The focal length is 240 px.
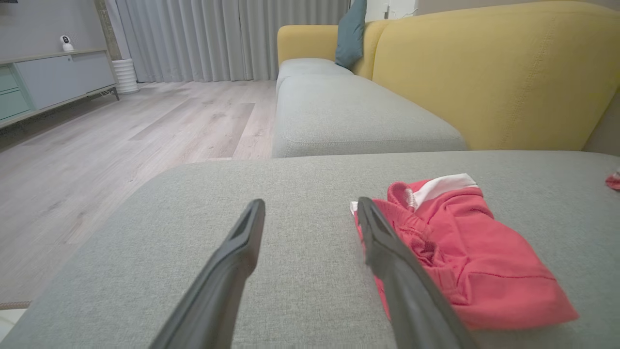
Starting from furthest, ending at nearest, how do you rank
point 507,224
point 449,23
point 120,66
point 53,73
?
point 120,66 > point 53,73 > point 449,23 > point 507,224

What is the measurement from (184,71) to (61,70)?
5.771 feet

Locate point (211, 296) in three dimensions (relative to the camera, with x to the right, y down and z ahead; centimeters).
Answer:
(-2.6, 2.9, 6.1)

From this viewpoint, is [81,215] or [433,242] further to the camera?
[81,215]

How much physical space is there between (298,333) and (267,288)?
0.160 feet

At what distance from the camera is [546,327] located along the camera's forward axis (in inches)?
7.21

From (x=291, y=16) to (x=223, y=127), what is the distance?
2385mm

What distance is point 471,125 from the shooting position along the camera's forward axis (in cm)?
70.0

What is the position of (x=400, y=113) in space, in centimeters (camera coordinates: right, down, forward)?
(28.6, -22.7, 74.2)

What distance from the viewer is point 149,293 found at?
0.707ft

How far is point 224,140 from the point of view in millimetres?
1496

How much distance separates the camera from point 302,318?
195mm

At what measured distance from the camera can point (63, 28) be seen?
82.01 inches

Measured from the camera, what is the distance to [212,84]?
10.574 ft

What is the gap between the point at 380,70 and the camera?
1.384 m

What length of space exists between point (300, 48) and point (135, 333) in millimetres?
2833

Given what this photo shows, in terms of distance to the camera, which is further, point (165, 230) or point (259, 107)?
point (259, 107)

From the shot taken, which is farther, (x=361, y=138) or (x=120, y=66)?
(x=120, y=66)

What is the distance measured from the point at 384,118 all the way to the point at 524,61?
350 millimetres

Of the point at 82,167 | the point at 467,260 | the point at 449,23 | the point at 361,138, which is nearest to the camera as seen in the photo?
the point at 467,260

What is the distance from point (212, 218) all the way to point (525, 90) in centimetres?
75.2

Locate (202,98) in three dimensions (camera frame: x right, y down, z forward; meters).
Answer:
(-1.149, -0.931, 2.509)

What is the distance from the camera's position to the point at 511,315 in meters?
0.151
